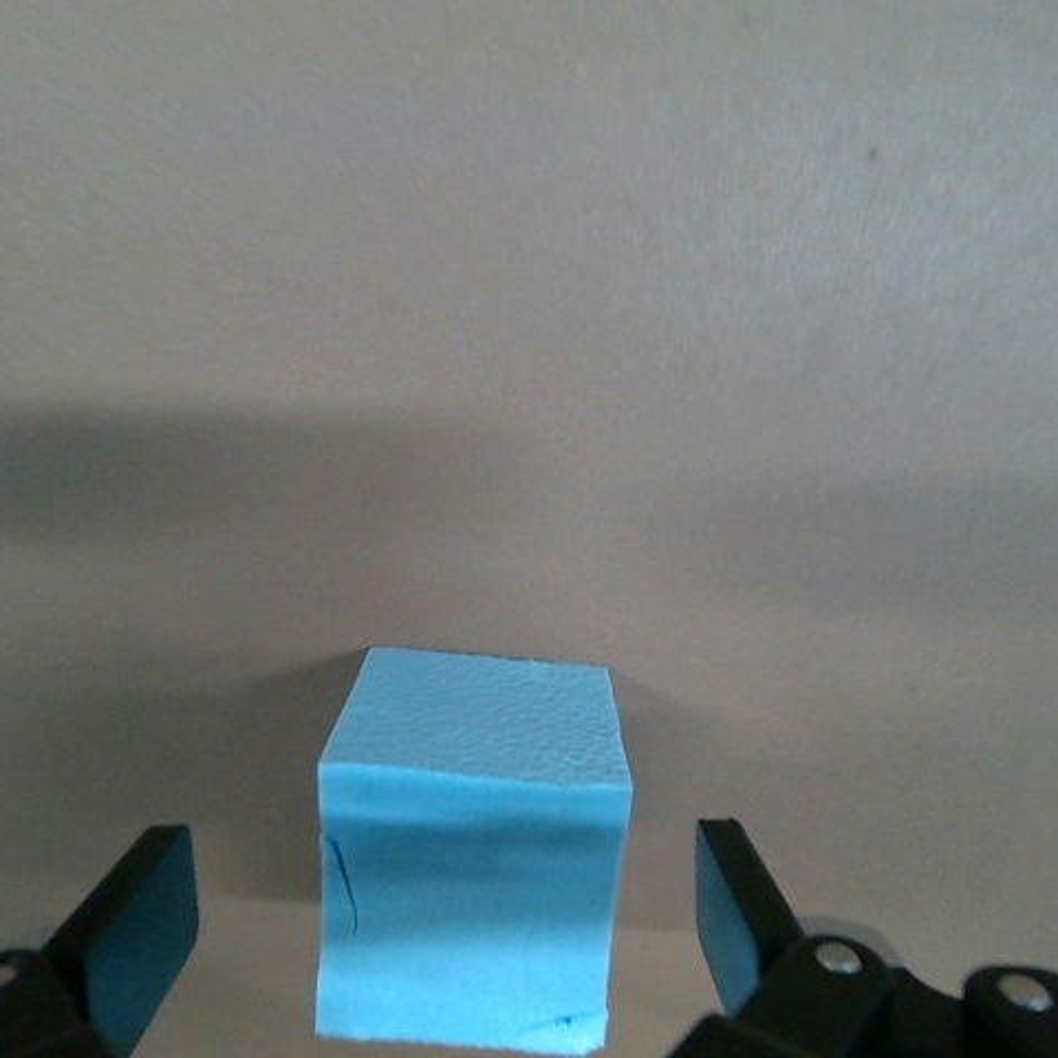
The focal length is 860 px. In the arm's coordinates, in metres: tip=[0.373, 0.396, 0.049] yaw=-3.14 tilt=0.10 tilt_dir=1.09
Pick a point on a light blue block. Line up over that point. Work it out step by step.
Light blue block: pixel (470, 772)
Going straight down, the gripper lands at: (447, 843)
Error right in the image ≈ 0.006 m
Error up in the image ≈ 0.021 m
Image right, in the arm's axes = (cos(yaw), sin(yaw)) = (cos(-3.14), sin(-3.14)) = (-1.000, -0.002)
Image up, in the arm's axes = (-sin(yaw), cos(yaw)) = (0.002, -1.000)
Move = error right × image right + error up × image up = 0.006 × (-1.000, -0.002) + 0.021 × (0.002, -1.000) = (-0.006, -0.021) m
Goal = tip + move = (0.373, 0.396) + (-0.006, -0.021) = (0.367, 0.375) m
Distance to move = √((-0.006)² + (-0.021)²) = 0.022 m
Lined up to begin with (within 0.02 m)? 0.022 ≥ 0.02, so no
